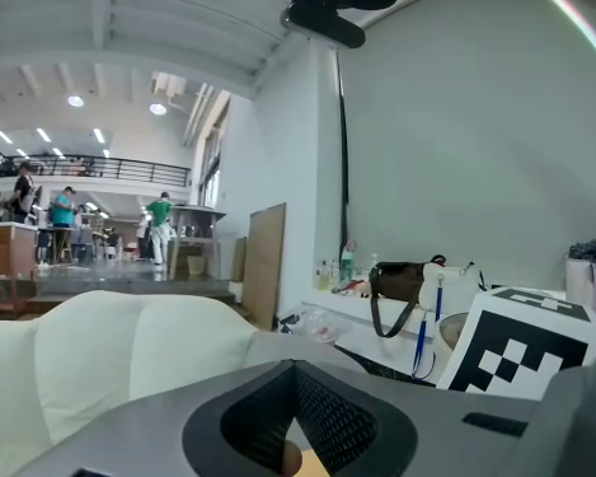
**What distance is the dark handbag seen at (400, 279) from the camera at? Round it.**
85 cm.

